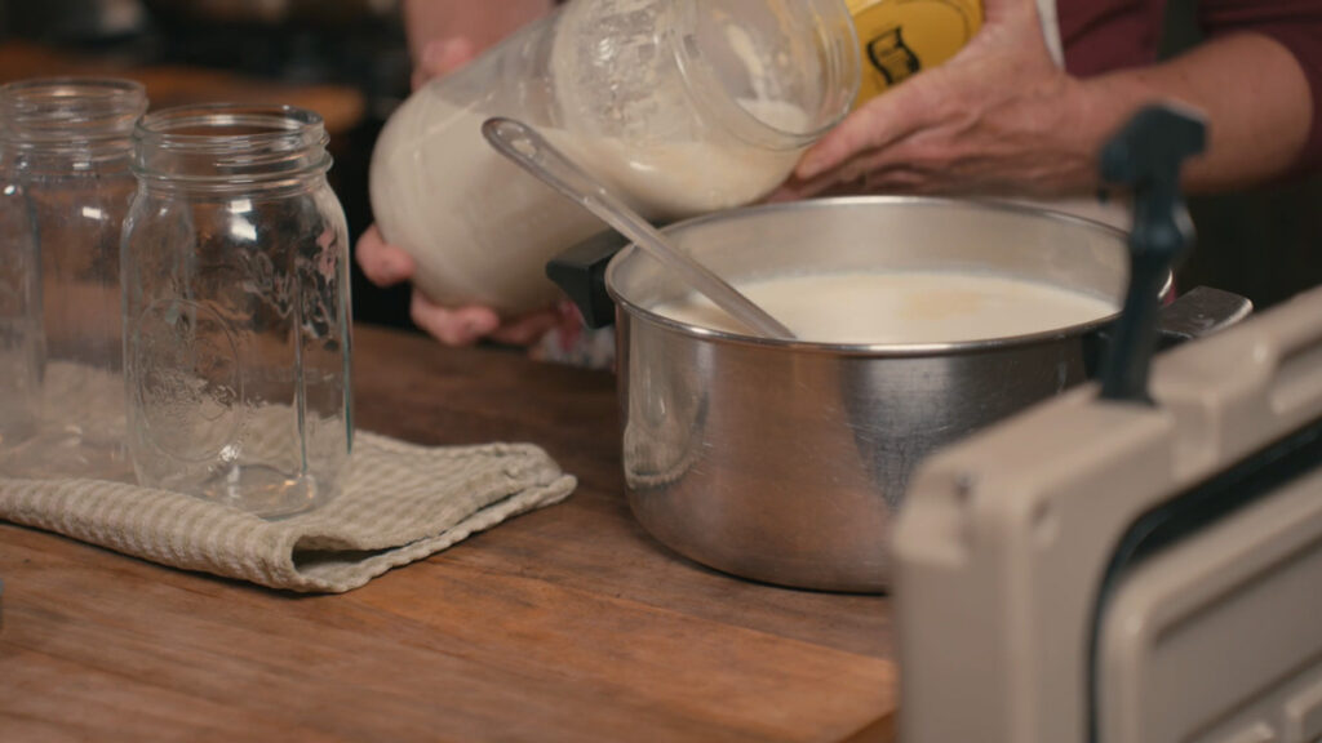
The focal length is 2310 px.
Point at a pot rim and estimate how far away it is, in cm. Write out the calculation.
Position in the image: (868, 347)
Endpoints: (606, 287), (1172, 275)
Size in the image = √((1172 - 606)² + (287 - 275)²) = 566 px
Real size ≈ 21.4 cm
Distance from the camera = focal length × real size / size in the image = 2310 × 21.4 / 566 = 87.3 cm
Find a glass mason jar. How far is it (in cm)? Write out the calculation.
Position in the image: (238, 308)
Endpoints: (226, 106), (251, 511)
Size in the image = √((251 - 226)² + (511 - 106)²) = 406 px
Real size ≈ 17.4 cm
Distance from the camera = focal length × real size / size in the image = 2310 × 17.4 / 406 = 99.0 cm
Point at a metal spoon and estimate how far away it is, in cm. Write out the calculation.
Position in the image: (622, 218)
Endpoints: (488, 120), (792, 337)
Size in the image = √((792 - 488)² + (337 - 120)²) = 374 px
Real size ≈ 15.9 cm
Distance from the camera = focal length × real size / size in the image = 2310 × 15.9 / 374 = 98.2 cm
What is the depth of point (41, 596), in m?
0.943
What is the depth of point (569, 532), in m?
1.001
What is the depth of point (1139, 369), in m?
0.720
